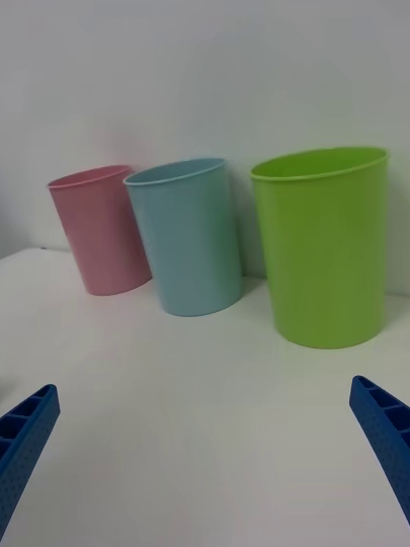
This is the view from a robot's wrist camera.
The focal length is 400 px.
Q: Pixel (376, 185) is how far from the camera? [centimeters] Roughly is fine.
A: 40 centimeters, roughly.
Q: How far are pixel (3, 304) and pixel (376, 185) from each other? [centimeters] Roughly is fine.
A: Around 74 centimeters, point to point.
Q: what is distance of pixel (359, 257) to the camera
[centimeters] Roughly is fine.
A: That's 43 centimeters.
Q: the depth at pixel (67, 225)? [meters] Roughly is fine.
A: I'd estimate 0.71 meters.
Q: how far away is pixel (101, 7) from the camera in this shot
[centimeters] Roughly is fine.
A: Close to 62 centimeters.
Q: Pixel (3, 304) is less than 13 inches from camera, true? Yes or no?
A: no
